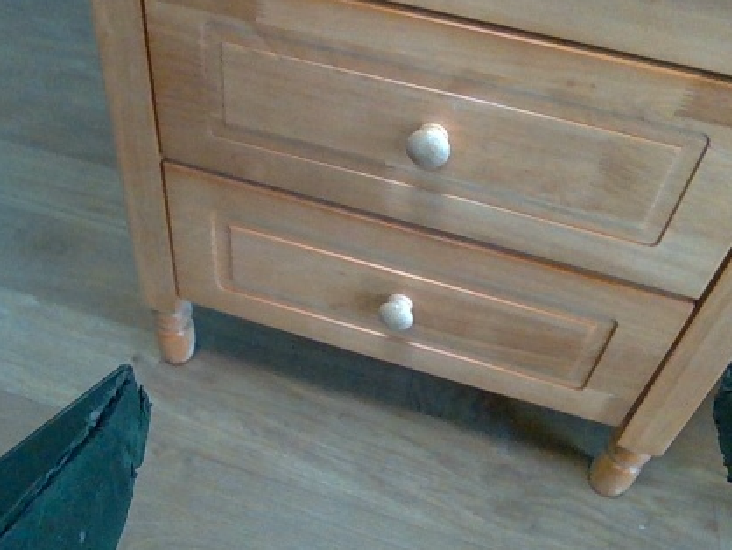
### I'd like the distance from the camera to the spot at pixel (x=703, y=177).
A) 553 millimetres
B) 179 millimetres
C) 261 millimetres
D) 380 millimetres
D

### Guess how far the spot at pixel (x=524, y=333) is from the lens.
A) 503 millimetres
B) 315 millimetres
A

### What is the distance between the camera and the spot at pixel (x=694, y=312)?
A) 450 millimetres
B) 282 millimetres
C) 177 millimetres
A

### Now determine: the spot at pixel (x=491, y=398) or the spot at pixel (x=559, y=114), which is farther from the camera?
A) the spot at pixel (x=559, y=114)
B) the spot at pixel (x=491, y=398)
B

